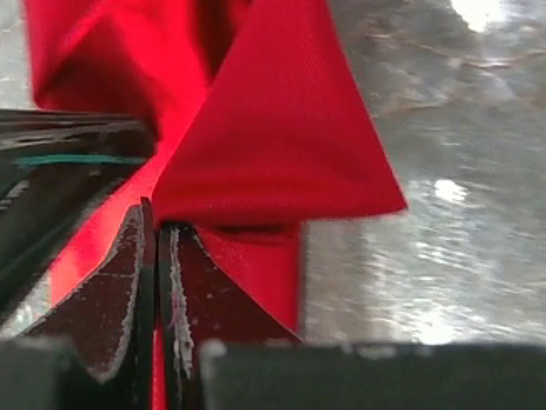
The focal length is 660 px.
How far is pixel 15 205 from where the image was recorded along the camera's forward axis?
0.169 metres

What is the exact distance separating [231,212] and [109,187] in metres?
0.065

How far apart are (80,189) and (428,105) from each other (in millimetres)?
96

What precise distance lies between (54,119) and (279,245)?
7.0 cm

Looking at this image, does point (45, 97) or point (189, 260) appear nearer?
point (189, 260)

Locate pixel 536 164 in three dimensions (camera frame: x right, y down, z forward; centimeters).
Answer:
(5.1, -0.8, 13.6)

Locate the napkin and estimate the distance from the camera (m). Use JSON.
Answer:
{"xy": [281, 112], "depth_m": 0.127}

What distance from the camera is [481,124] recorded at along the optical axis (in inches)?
5.46

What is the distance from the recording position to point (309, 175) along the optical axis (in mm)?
126

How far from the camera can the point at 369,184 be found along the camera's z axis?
0.127 metres

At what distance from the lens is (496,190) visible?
0.472 feet

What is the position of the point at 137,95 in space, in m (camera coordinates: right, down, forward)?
(-0.040, -0.032, 0.187)

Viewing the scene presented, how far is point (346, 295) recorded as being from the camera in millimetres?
181

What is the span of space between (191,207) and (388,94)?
5.0cm

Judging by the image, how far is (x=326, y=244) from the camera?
0.177 meters

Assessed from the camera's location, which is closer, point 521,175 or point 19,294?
point 521,175

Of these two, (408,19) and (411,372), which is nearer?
(411,372)

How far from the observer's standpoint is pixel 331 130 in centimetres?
12.4
